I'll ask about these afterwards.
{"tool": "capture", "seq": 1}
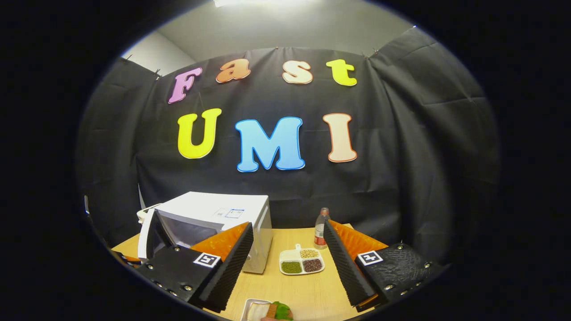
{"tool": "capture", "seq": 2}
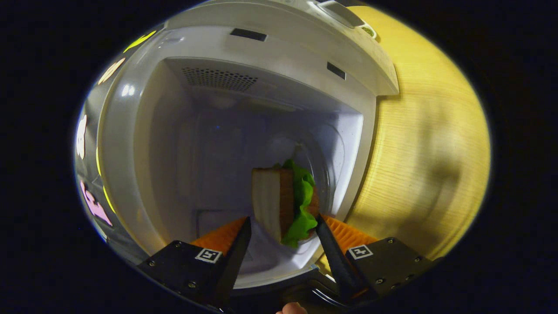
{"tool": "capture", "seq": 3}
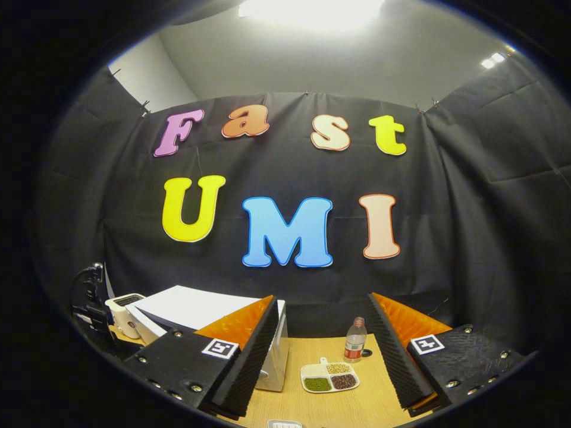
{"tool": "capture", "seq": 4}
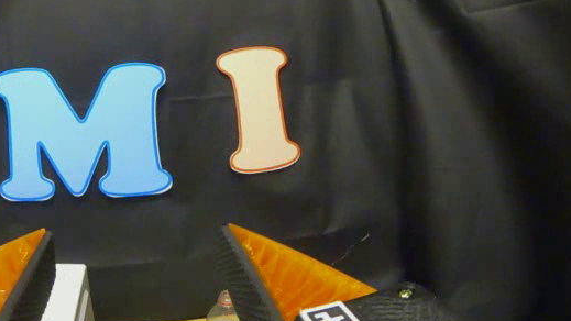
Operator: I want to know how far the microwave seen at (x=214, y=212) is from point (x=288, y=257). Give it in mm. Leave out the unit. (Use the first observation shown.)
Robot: 332
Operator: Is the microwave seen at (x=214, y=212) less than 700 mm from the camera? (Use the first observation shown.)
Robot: yes
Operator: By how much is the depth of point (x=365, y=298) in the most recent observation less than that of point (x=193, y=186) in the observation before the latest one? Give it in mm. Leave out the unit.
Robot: 662
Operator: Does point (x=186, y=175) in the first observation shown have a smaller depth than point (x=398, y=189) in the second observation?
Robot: no
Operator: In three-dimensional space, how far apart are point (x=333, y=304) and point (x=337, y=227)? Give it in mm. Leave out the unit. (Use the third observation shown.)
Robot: 362
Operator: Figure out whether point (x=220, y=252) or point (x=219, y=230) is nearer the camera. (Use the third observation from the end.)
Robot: point (x=220, y=252)
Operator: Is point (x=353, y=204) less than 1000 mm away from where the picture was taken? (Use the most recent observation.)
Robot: yes
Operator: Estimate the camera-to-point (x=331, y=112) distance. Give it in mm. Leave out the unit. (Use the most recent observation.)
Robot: 832
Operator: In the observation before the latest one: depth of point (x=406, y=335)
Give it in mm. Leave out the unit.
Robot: 70
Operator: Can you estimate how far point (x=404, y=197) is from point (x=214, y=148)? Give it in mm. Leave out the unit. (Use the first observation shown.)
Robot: 1089
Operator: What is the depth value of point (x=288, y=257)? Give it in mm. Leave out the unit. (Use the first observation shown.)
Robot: 435
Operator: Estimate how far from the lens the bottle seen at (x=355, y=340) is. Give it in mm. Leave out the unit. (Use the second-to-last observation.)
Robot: 420
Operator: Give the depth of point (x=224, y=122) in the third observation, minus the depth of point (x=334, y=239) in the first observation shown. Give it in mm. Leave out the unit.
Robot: 703
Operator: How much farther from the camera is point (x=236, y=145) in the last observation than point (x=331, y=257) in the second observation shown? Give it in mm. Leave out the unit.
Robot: 669
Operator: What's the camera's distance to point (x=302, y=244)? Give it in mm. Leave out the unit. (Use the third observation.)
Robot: 720
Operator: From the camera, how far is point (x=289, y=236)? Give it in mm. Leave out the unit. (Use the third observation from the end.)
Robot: 119
